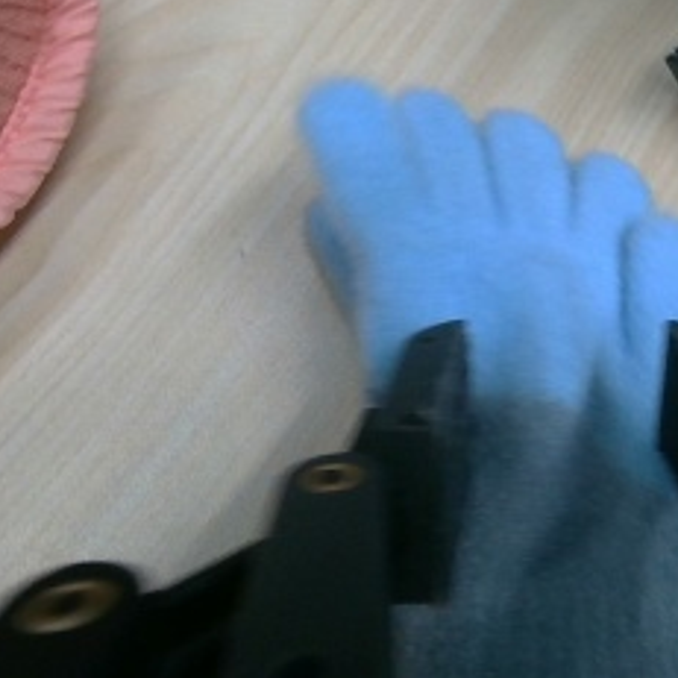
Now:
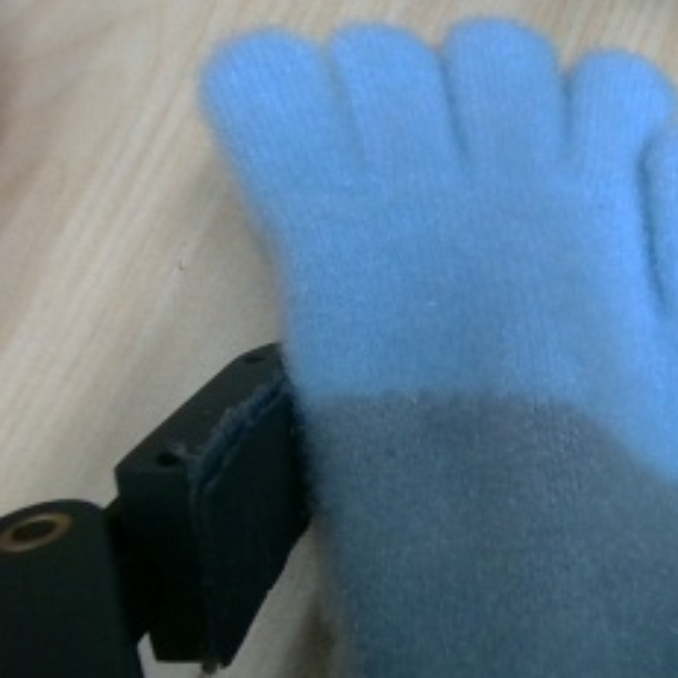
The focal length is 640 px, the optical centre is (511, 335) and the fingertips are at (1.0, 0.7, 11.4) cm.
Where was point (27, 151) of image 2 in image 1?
[120, 135]
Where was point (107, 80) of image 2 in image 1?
[198, 91]
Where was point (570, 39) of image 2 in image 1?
[576, 140]
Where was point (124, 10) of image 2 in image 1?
[221, 37]
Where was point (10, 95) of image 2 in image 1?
[111, 86]
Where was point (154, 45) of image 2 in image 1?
[242, 71]
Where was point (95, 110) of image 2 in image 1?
[185, 113]
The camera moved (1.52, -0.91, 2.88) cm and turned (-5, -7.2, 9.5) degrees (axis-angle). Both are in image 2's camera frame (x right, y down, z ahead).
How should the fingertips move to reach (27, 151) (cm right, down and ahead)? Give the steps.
Match in image 1: (120, 135)
Lens distortion: small
Corrected for the turn = (120, 135) rotated by (5, 7.2, -9.5) degrees = (184, 147)
Parallax in x = 184 - 27 = 157 px
Pixels from centre = 184 - 511 = -327 px
Depth = (focal length * move right - pixels from centre * move ahead) / parallax = (640 * 1.52 - (-327) * 2.88) / 157 = (972.8 - (-941.76)) / 157 = 1914.56 / 157 = 12.2 cm
Right of the camera = (x - centre x) * depth / focal length = (27 - 511) * 12.2 / 640 = -9.2 cm
Down from the camera = (y - centre y) * depth / focal length = (151 - 335) * 12.2 / 640 = -3.5 cm
From the fingertips = (right, down, depth) - fingertips = (-9.2, -3.5, 12.2) - (1.0, 0.7, 11.4) = (-10.2, -4.2, 0.8) cm
Would closing now pinch that exact spot? no
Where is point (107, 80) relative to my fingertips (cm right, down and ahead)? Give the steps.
Match in image 1: (198, 91)
Lens distortion: small
Corrected for the turn = (198, 91) rotated by (5, 7.2, -9.5) degrees = (245, 89)
Parallax in x = 245 - 107 = 138 px
Pixels from centre = 245 - 511 = -266 px
Depth = (focal length * move right - pixels from centre * move ahead) / parallax = (640 * 1.52 - (-266) * 2.88) / 138 = (972.8 - (-766.08)) / 138 = 1738.88 / 138 = 12.6 cm
Right of the camera ≈ -8.1 cm
Down from the camera ≈ -5.1 cm
From the fingertips = (right, down, depth) - fingertips = (-8.1, -5.1, 12.6) - (1.0, 0.7, 11.4) = (-9.1, -5.8, 1.2) cm
Would closing now pinch that exact spot? no
